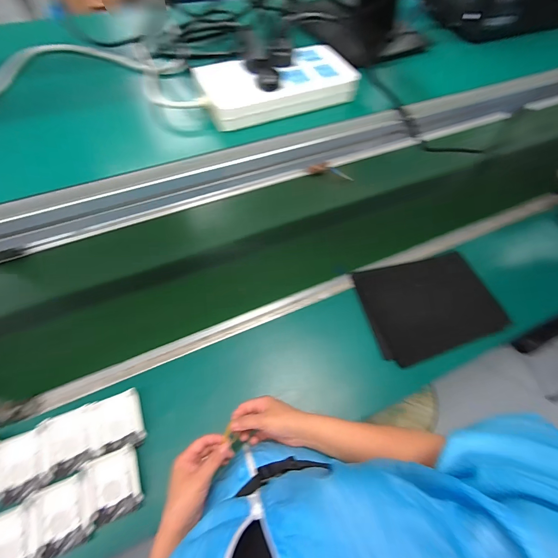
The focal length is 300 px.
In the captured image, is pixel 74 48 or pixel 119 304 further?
pixel 119 304

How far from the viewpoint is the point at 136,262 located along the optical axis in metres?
1.289

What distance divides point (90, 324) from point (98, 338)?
59 mm

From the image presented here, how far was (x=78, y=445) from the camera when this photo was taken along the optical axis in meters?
0.616

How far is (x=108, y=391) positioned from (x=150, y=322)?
0.414 m

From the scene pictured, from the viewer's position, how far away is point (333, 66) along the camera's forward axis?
405 mm

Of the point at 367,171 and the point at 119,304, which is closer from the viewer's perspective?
the point at 119,304

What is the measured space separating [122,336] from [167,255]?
0.445 meters

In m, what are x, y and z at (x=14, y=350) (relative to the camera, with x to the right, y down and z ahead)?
(-0.691, 0.188, 0.788)

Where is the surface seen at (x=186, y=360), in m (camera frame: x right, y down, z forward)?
(-0.223, 0.199, 0.731)

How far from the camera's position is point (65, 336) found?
885 millimetres

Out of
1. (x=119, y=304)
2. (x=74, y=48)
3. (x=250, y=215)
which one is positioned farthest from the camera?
(x=250, y=215)

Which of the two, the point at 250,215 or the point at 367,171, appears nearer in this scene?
the point at 367,171

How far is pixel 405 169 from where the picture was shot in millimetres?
1181

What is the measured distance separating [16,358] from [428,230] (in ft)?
4.548

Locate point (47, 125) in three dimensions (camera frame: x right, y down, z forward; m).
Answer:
(-0.451, -0.299, 0.588)

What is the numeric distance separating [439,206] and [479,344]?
563 millimetres

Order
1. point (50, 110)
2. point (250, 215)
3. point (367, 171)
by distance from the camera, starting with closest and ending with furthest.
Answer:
point (50, 110)
point (367, 171)
point (250, 215)

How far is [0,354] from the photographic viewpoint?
764mm

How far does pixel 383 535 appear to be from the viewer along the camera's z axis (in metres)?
0.213

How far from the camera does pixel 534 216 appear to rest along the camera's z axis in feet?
3.622

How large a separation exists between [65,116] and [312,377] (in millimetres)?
779

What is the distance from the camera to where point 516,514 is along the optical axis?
19.0cm
